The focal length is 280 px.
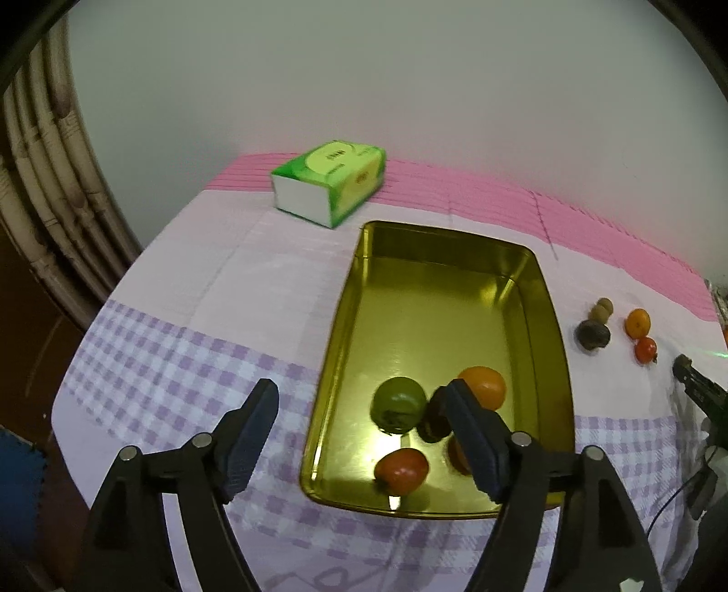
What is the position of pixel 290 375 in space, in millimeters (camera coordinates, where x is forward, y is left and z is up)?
(218, 58, -54)

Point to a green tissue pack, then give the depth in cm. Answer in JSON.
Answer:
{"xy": [330, 180], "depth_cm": 28.7}

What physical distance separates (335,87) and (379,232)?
1.026ft

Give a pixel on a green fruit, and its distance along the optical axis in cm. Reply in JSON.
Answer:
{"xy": [398, 405], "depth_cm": 17.4}

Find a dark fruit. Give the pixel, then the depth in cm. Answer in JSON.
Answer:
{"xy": [432, 419], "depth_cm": 16.9}

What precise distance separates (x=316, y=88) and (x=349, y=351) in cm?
43.5

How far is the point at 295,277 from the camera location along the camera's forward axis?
0.918 ft

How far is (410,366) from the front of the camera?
8.82 inches

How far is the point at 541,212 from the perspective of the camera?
14.64 inches

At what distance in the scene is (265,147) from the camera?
47.4 centimetres

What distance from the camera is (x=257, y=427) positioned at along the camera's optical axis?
0.09 metres

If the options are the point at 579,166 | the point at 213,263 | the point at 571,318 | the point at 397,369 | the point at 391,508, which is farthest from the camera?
the point at 579,166

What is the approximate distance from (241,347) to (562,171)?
1.801 feet

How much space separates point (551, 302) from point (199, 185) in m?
0.76

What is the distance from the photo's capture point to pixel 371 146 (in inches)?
13.58

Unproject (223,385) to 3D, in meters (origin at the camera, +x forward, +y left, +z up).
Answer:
(0.207, 0.116, -0.063)

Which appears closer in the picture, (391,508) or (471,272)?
(391,508)

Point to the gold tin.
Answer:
(337, 364)

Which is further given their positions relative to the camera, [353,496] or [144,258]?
[144,258]

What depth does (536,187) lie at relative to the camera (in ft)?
1.31

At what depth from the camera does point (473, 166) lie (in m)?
0.41

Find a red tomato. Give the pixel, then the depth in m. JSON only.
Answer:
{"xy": [403, 469], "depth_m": 0.150}
